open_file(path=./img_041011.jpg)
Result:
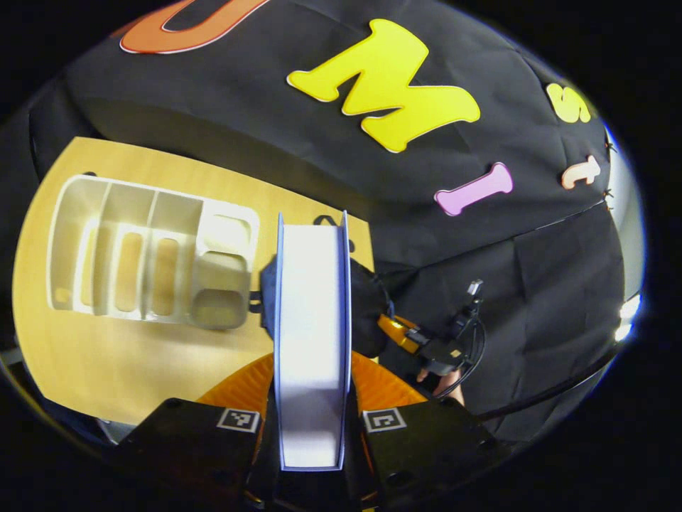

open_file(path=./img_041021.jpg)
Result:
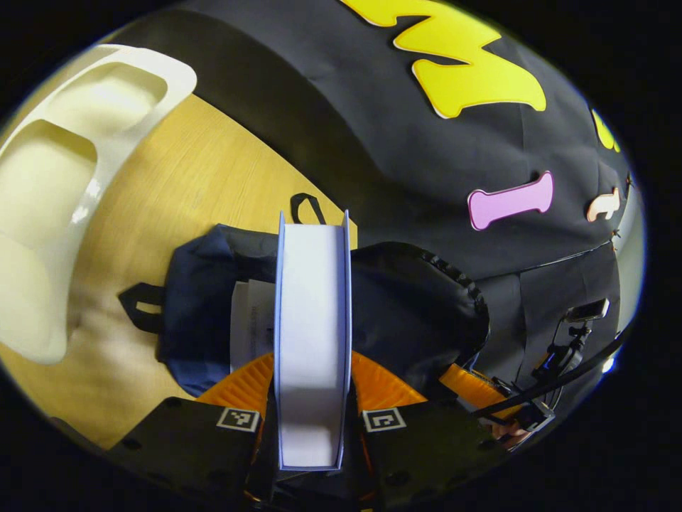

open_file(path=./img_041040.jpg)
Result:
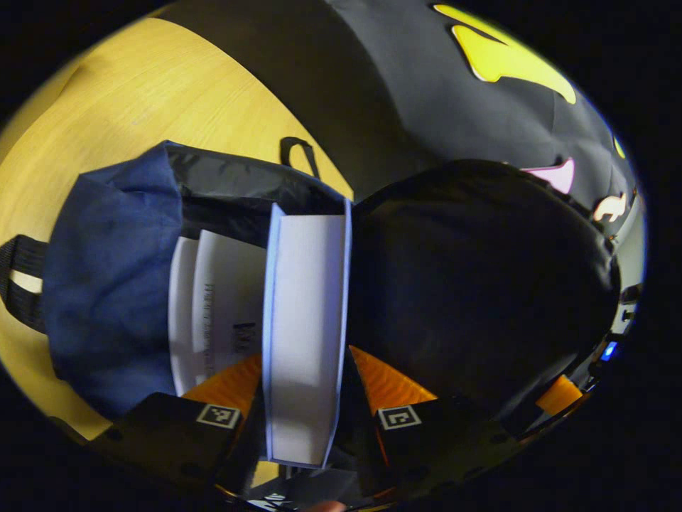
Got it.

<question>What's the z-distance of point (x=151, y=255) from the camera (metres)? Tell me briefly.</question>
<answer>0.115 m or so.</answer>
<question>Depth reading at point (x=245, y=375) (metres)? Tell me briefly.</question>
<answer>Its depth is about 0.090 m.</answer>
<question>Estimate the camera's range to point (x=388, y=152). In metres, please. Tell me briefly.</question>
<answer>It's 0.414 m away.</answer>
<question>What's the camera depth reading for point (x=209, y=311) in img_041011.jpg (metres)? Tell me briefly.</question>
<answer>Estimated at 0.304 m.</answer>
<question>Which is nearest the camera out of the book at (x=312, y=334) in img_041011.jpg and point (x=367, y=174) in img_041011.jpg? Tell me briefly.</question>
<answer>Pretty sure it's the book at (x=312, y=334) in img_041011.jpg.</answer>
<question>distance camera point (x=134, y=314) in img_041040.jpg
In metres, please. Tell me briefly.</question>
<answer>I'd estimate 0.099 m.</answer>
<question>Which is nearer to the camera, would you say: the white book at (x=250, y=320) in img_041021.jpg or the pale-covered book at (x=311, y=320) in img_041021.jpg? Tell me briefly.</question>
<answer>It looks like the pale-covered book is nearer.</answer>
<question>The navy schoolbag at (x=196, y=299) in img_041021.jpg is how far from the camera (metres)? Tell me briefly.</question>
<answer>Somewhere near 0.222 m.</answer>
